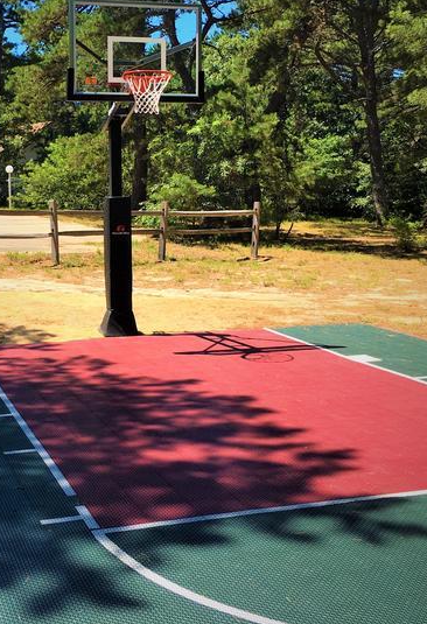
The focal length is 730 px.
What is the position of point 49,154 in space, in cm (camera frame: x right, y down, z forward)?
(-654, -629, 2823)

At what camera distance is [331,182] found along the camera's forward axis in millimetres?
27384

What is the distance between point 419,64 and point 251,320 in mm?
8284

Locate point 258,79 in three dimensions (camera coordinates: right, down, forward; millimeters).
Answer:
(1190, -6127, 18856)

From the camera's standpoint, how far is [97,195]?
24.2m

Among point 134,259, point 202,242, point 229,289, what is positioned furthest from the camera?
point 202,242

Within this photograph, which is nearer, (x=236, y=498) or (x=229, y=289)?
(x=236, y=498)

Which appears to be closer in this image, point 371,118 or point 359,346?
point 359,346

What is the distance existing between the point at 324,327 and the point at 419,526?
18.4 feet

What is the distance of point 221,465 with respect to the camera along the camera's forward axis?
4.86 meters

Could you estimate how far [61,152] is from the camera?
2446 cm

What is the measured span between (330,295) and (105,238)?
4970 millimetres

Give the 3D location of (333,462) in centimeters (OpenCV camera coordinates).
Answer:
(78, 99, 497)

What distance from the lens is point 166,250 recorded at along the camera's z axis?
53.3 ft

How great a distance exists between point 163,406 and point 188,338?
2.67m

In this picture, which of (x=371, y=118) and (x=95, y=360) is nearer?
(x=95, y=360)

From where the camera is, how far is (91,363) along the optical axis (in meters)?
7.46

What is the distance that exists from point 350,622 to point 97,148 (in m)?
18.1

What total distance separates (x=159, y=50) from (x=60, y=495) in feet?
24.6

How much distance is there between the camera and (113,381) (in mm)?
6776

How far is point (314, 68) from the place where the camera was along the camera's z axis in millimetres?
29025

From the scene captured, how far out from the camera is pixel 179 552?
146 inches

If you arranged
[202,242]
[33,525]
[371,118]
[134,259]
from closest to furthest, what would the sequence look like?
[33,525] → [134,259] → [202,242] → [371,118]
